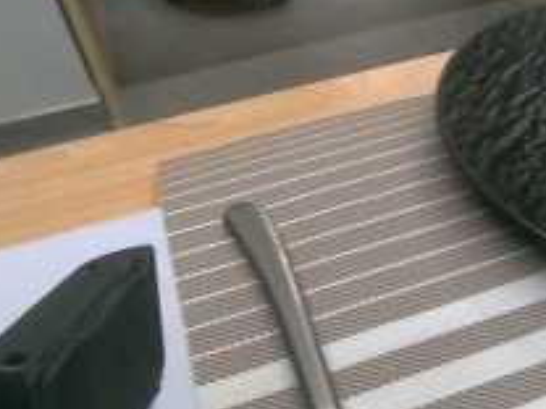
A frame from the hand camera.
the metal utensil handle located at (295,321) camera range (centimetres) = 20.5
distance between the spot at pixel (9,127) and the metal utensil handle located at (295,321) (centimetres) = 127.1
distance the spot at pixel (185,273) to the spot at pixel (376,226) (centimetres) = 8.1
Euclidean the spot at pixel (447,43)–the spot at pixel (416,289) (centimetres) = 137.8
